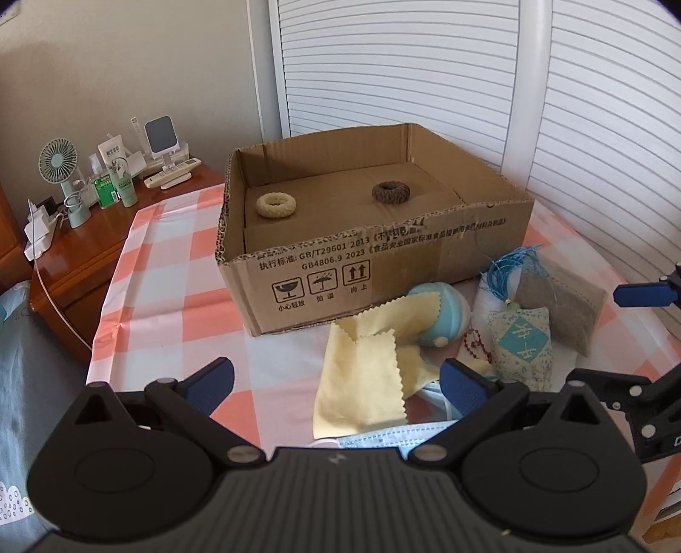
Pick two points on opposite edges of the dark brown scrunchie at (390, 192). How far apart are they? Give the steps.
Physical span ≈ 4.2 cm
Opposite edges: (371, 192), (410, 192)
Span in pixels = 410 - 371 = 39 px
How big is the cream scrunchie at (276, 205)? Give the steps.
Physical span ≈ 4.5 cm
Opposite edges: (255, 205), (296, 205)
Span in pixels = 296 - 255 = 41 px
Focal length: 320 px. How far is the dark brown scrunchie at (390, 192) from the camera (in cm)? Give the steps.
Depth = focal length × physical span / span in pixels = 320 × 4.2 / 39 = 34.5 cm
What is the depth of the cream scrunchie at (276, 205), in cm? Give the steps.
Depth = focal length × physical span / span in pixels = 320 × 4.5 / 41 = 35.1 cm
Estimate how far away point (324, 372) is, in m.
0.197
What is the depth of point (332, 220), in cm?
31.9
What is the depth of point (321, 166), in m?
0.412
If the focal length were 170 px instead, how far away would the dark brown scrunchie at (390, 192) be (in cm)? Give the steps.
Depth = focal length × physical span / span in pixels = 170 × 4.2 / 39 = 18.3 cm
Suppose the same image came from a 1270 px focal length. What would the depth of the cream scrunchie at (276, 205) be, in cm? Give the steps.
Depth = focal length × physical span / span in pixels = 1270 × 4.5 / 41 = 139.4 cm
